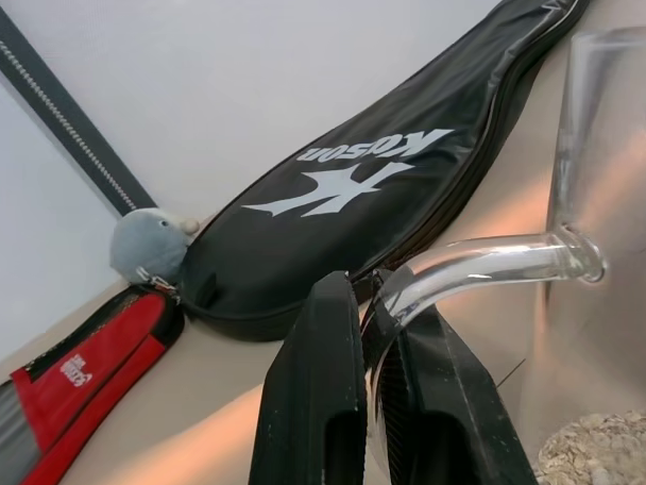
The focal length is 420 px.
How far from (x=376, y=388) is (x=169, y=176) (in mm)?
639

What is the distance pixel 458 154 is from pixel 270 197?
0.167m

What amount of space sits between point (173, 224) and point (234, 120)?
35.6cm

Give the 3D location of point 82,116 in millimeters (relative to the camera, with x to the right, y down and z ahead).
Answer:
(-340, -179, 593)

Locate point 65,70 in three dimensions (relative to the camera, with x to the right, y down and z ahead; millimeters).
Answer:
(-352, -235, 572)

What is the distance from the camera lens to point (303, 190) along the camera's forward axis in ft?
1.154

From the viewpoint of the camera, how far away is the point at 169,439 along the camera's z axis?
230 millimetres

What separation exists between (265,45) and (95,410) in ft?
1.914

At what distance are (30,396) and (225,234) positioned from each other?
184 millimetres

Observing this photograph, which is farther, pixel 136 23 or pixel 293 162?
pixel 136 23

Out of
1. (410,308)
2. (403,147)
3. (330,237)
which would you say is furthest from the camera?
(403,147)

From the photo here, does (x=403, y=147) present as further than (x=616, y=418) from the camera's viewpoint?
Yes

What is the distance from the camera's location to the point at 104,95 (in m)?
0.597

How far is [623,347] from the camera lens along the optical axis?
0.144 metres

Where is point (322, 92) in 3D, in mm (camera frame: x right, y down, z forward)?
(0, -256, 722)

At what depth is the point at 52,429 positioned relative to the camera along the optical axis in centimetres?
25.8

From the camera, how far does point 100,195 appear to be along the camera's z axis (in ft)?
2.079

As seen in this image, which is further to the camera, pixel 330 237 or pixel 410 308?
pixel 330 237

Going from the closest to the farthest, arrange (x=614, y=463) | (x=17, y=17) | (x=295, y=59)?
(x=614, y=463) < (x=17, y=17) < (x=295, y=59)

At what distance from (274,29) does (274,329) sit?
573mm

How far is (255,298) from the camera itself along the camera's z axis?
0.858 feet

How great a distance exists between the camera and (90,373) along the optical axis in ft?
0.945

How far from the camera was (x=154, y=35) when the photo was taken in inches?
23.72
